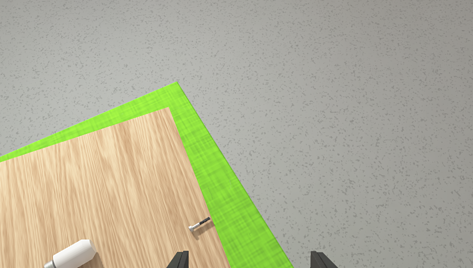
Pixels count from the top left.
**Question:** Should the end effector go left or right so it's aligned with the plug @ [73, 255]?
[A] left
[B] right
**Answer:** A

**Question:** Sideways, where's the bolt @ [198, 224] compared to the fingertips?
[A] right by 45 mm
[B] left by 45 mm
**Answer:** B

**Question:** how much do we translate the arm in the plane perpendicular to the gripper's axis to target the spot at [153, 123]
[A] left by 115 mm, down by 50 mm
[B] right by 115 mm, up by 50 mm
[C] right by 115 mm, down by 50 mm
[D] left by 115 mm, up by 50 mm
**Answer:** D

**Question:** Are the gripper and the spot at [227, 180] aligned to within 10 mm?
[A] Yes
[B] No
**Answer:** B

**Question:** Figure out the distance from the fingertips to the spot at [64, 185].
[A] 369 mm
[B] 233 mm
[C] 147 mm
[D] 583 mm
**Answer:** A

